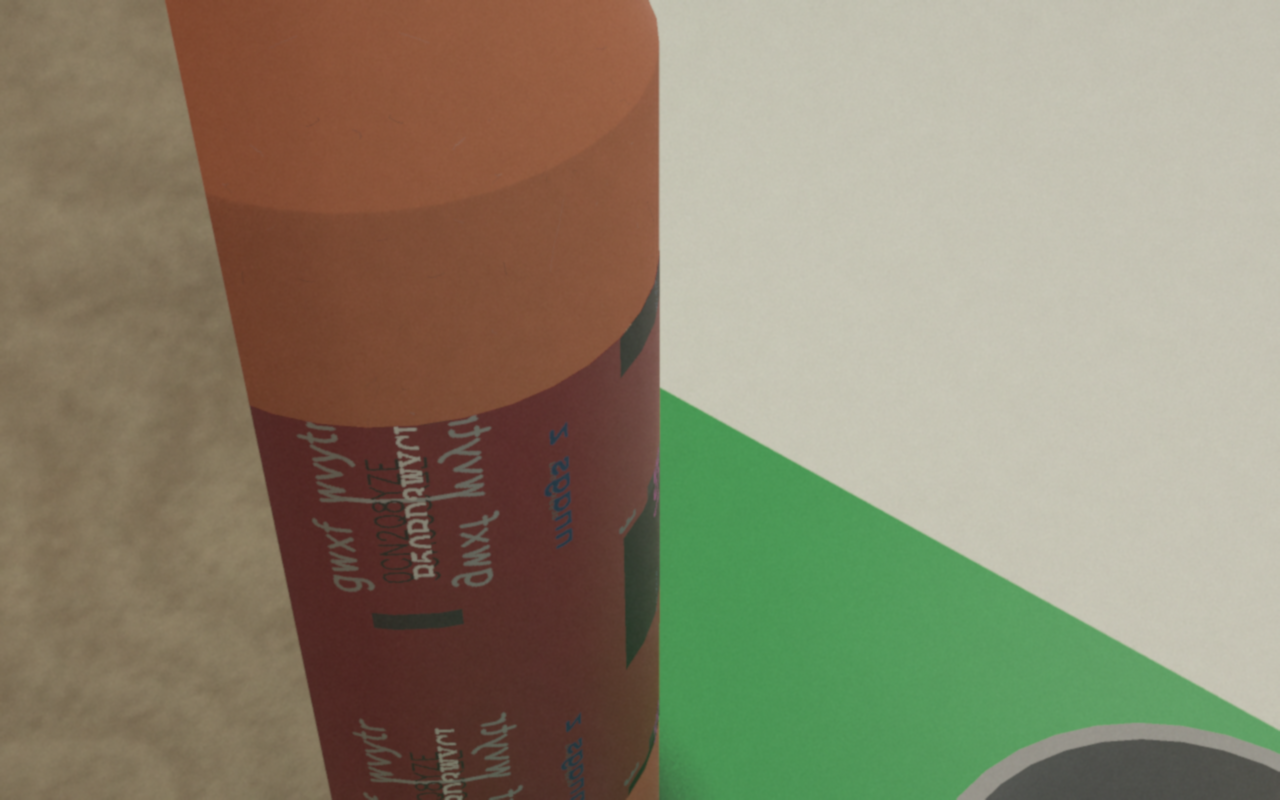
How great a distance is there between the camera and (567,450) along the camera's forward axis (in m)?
0.26

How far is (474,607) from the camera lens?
10.67 inches

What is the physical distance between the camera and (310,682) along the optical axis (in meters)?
0.29

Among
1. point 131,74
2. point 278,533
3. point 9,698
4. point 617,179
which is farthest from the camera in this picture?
point 278,533

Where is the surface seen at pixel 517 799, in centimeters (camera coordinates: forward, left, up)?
(30.6, 2.1, -6.7)

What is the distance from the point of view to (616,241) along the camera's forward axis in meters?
0.24

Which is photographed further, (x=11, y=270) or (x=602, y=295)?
(x=602, y=295)

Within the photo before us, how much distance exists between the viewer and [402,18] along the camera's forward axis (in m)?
0.21

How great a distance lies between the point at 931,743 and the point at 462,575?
0.16 metres

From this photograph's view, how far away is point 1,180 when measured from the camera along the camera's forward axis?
146 mm

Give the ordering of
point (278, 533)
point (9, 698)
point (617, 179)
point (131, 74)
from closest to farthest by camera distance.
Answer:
1. point (131, 74)
2. point (9, 698)
3. point (617, 179)
4. point (278, 533)

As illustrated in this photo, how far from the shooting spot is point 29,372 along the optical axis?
159 mm

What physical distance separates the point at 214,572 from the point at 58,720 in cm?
2.2

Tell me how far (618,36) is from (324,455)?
0.07m

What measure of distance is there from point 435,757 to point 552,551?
0.05 meters

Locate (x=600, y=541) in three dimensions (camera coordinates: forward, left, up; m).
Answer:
(0.278, 0.006, -0.022)

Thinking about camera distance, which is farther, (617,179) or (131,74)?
(617,179)

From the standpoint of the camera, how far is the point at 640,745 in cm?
32.8

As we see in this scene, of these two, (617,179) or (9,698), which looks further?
(617,179)

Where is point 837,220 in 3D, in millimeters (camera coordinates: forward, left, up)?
(1762, -190, 173)

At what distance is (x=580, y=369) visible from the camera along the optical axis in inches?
9.92

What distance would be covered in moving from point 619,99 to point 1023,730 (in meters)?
0.21

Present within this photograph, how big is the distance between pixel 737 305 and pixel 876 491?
0.850ft
